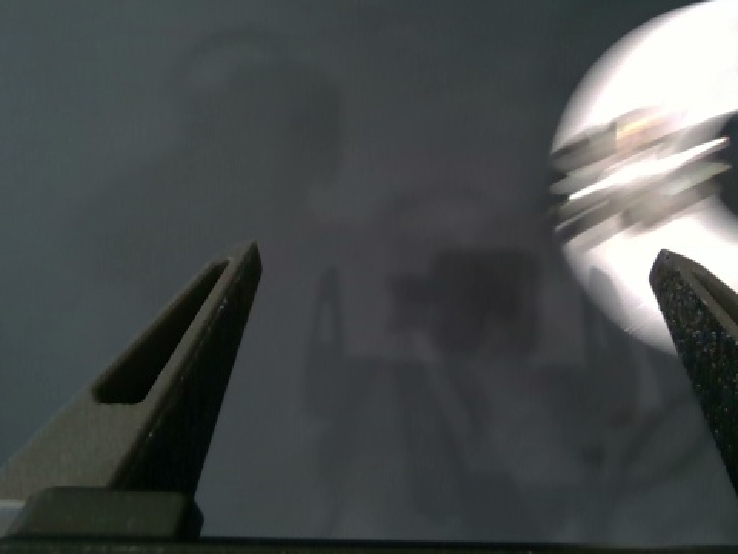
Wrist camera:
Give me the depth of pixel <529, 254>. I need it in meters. Roughly 0.200m
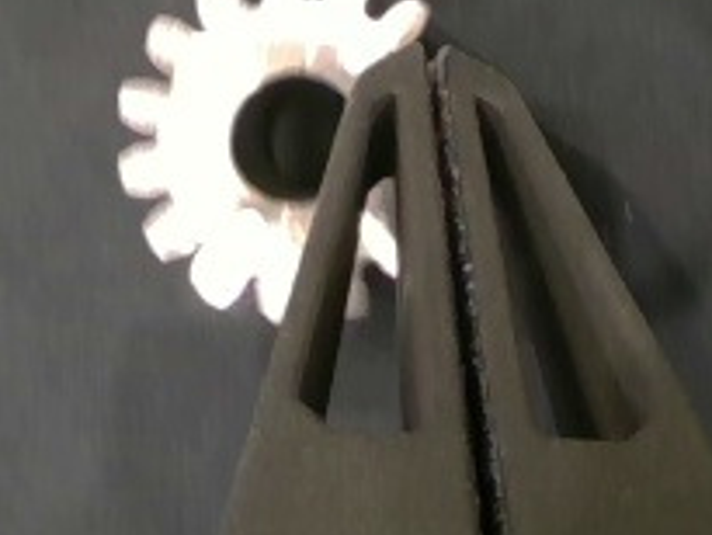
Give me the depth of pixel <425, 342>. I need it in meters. Roughly 0.088m
